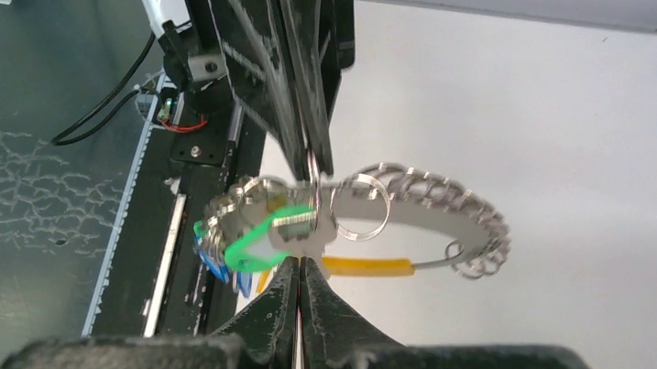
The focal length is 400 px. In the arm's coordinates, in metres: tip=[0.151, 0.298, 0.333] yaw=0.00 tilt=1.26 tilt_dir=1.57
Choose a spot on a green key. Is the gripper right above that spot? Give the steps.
Green key: pixel (255, 243)
Going straight down, the gripper lands at: (299, 336)
Offset right in the image ≈ -0.017 m
Offset up in the image ≈ 0.010 m
Image right, in the arm's axes = (cos(yaw), sin(yaw)) = (cos(0.00), sin(0.00)) = (1.000, 0.000)
Image up, in the arm's axes = (-sin(yaw), cos(yaw)) = (0.000, 1.000)
Move = offset right · image right + offset up · image up = -0.017 · (1.000, 0.000) + 0.010 · (0.000, 1.000) = (-0.017, 0.010) m
New position = tip + move = (0.151, 0.298) + (-0.017, 0.010) = (0.134, 0.308) m
Distance to move = √((-0.017)² + 0.010²) = 0.01972 m
Lined up (within 0.02 m)? 0.01972 < 0.02, so yes
